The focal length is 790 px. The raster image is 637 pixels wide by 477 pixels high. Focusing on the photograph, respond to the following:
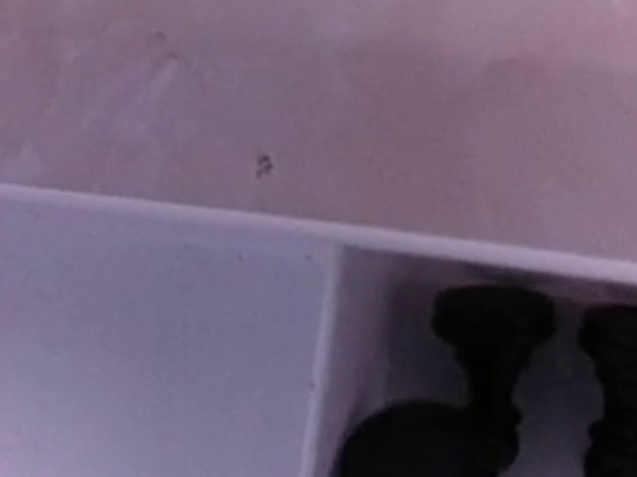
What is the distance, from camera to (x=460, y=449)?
98 millimetres

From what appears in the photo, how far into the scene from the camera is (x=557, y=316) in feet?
0.34

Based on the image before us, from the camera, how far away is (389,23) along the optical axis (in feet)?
0.38

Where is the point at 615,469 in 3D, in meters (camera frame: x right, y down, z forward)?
(0.038, 0.030, 0.095)

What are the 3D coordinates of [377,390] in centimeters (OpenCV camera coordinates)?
(0.8, 2.2, 11.2)

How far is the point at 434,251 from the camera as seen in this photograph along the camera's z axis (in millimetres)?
110

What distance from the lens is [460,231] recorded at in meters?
0.11

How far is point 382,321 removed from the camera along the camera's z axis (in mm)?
112

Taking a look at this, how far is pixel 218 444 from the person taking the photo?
117mm

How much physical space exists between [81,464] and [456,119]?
0.266 feet

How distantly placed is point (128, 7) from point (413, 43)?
1.96 inches

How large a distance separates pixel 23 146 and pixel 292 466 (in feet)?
0.23

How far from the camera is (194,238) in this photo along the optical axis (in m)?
0.12

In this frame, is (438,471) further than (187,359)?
No

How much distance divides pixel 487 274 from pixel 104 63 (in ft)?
0.24
